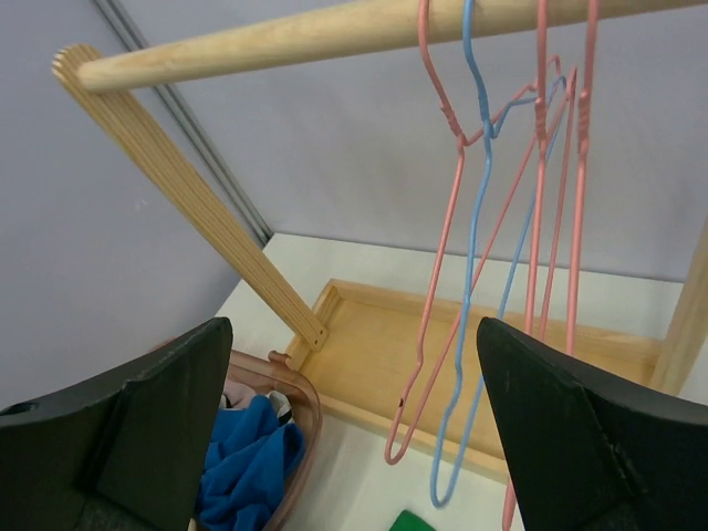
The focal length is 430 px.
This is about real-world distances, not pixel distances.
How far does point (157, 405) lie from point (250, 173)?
35.69 inches

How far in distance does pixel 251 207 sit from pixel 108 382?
1002mm

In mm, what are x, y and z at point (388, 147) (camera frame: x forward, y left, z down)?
(714, -50, -202)

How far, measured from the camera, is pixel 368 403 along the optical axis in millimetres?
707

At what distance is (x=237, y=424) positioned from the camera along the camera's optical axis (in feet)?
2.159

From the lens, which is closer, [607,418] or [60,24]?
[607,418]

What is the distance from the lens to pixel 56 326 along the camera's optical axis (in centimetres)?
74.0

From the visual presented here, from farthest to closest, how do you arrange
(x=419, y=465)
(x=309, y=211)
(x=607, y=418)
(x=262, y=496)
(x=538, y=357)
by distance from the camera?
(x=309, y=211) > (x=419, y=465) > (x=262, y=496) > (x=538, y=357) > (x=607, y=418)

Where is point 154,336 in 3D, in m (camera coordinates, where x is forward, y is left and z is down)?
(0.904, 0.428, 0.140)

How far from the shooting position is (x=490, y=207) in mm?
722

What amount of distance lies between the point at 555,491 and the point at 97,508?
8.9 centimetres

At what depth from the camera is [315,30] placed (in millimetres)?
256

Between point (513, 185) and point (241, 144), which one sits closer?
point (513, 185)

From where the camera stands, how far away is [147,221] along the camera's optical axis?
85.3cm

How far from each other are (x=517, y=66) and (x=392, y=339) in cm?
46.6

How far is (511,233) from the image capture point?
0.749 m

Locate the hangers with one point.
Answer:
[476,276]

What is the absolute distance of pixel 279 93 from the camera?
28.42 inches
